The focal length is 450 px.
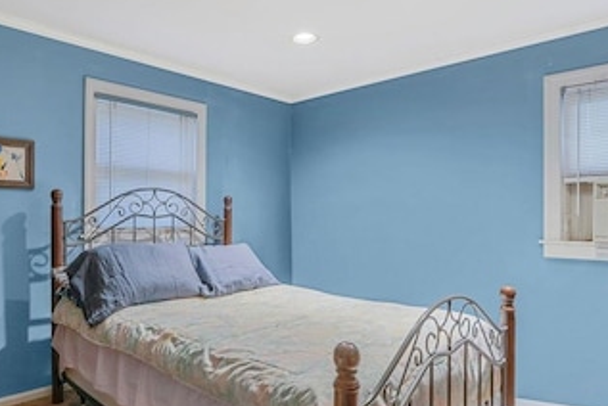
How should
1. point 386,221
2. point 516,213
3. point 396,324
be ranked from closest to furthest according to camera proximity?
point 396,324 → point 516,213 → point 386,221

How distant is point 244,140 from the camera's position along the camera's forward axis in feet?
13.9

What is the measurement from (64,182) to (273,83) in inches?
82.9

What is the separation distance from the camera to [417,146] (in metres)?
3.75

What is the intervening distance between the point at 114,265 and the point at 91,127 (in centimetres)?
115

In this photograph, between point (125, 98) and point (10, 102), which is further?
point (125, 98)

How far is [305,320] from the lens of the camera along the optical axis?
2307 millimetres

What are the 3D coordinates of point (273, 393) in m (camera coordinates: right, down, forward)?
(-0.11, 0.63, 1.46)

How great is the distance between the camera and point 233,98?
4149 millimetres

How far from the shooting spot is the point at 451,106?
3.58m

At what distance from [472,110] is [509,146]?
1.26ft

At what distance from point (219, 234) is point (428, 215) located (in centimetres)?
176

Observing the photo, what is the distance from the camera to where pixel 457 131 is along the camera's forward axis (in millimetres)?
3543

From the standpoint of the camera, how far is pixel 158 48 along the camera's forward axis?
3.31 m

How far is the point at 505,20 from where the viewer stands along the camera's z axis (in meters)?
2.95

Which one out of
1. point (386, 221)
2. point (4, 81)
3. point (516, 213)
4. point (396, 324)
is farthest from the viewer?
point (386, 221)

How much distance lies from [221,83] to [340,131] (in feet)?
3.91

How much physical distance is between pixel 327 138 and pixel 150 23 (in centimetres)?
202

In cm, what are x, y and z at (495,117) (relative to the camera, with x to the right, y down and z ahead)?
(135, -61, 338)

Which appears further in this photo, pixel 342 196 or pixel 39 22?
pixel 342 196

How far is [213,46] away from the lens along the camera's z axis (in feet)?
10.8

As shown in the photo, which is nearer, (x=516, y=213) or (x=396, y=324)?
(x=396, y=324)

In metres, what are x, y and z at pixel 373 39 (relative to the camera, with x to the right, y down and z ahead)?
(0.46, -1.15, 3.22)
